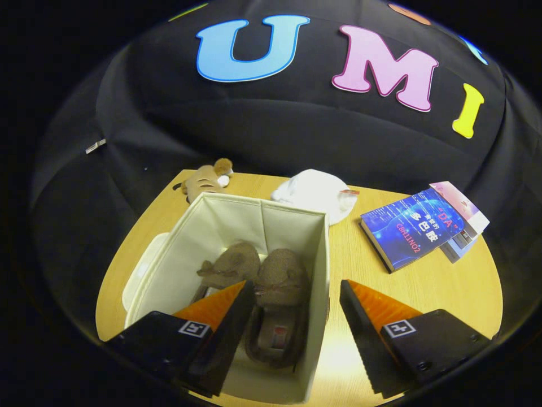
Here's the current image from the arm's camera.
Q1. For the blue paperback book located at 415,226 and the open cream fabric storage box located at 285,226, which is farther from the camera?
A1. The blue paperback book is the farther one.

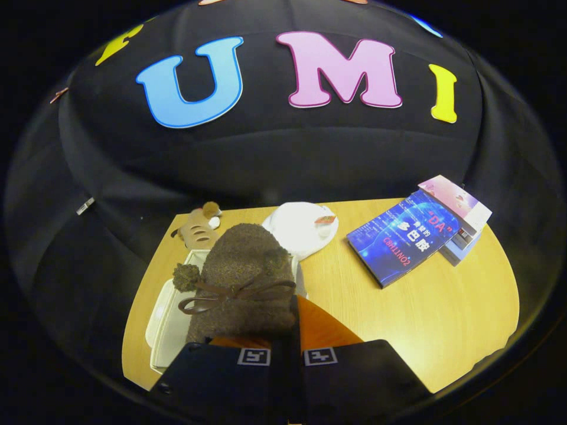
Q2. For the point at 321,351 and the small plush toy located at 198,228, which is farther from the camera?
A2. The small plush toy located at 198,228 is the farther one.

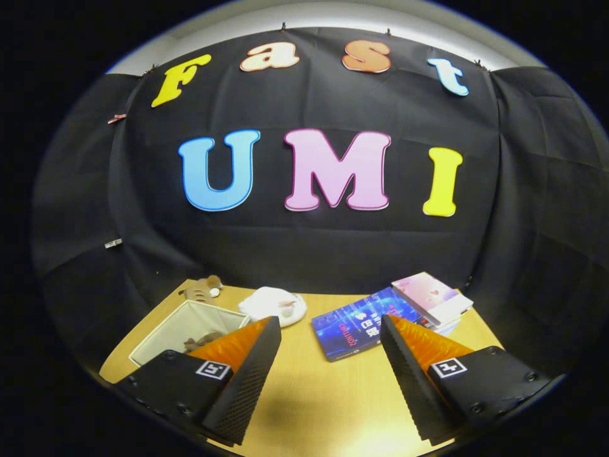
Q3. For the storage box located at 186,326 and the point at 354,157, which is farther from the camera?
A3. The point at 354,157 is the farther one.

